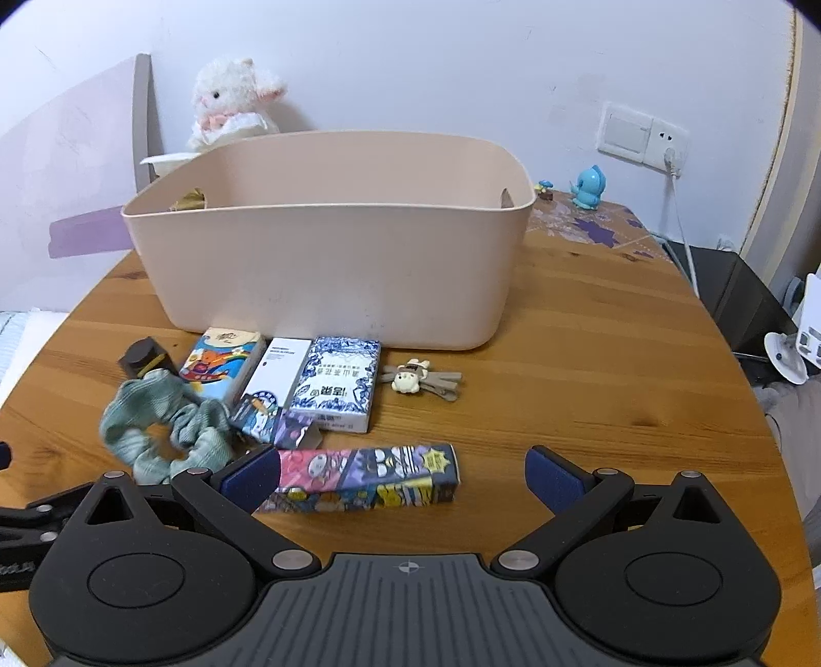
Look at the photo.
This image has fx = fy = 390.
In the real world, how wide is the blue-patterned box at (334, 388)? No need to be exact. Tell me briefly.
5 cm wide.

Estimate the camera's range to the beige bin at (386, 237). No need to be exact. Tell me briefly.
20 cm, roughly.

